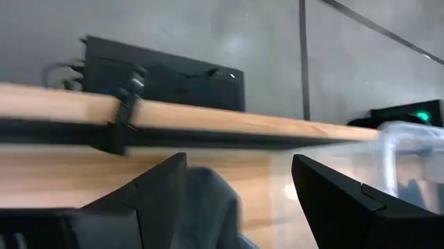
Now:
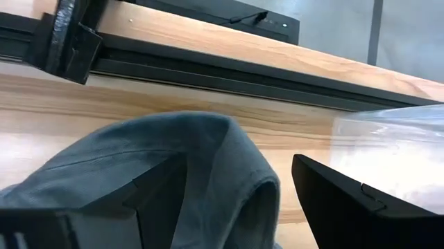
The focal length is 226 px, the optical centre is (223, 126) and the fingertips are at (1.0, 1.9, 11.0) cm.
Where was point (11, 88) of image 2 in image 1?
[72, 162]
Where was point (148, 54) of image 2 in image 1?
[161, 134]
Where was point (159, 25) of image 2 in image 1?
[165, 114]
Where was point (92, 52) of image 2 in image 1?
[130, 138]
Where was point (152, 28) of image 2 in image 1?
[161, 117]
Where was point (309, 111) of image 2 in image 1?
[253, 153]
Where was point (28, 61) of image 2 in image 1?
[93, 146]
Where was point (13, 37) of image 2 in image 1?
[83, 133]
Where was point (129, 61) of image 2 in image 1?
[149, 139]
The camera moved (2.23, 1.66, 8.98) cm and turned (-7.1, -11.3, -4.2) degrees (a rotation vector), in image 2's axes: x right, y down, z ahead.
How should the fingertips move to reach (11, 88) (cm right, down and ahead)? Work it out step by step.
In image 1: (72, 162)
Lens distortion: small
Corrected for the turn = (72, 162) rotated by (7.1, 11.3, 4.2) degrees = (130, 123)
Parallax in x = 130 - 11 = 119 px
Pixels from centre = 130 - 223 = -93 px
Depth = (focal length * move right - pixels from centre * move ahead) / parallax = (226 * 2.23 - (-93) * 8.98) / 119 = (503.98 - (-835.14)) / 119 = 1339.12 / 119 = 11.3 cm
Right of the camera ≈ -10.8 cm
Down from the camera ≈ -1.9 cm
From the fingertips = (right, down, depth) - fingertips = (-10.8, -1.9, 11.3) - (1.0, 1.9, 11.0) = (-11.8, -3.8, 0.3) cm
Between the fingers? no
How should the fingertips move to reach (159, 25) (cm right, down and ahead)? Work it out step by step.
In image 1: (165, 114)
Lens distortion: small
Corrected for the turn = (165, 114) rotated by (7.1, 11.3, 4.2) degrees = (212, 84)
Parallax in y = 84 - 25 = 59 px
Pixels from centre = 84 - 126 = -42 px
Depth = (focal length * move down - pixels from centre * move ahead) / parallax = (226 * 1.66 - (-42) * 8.98) / 59 = (375.16 - (-377.16)) / 59 = 752.32 / 59 = 12.8 cm
Right of the camera = (x - centre x) * depth / focal length = (159 - 223) * 12.8 / 226 = -3.6 cm
Down from the camera = (y - centre y) * depth / focal length = (25 - 126) * 12.8 / 226 = -5.7 cm
From the fingertips = (right, down, depth) - fingertips = (-3.6, -5.7, 12.8) - (1.0, 1.9, 11.0) = (-4.6, -7.6, 1.8) cm
Between the fingers? no
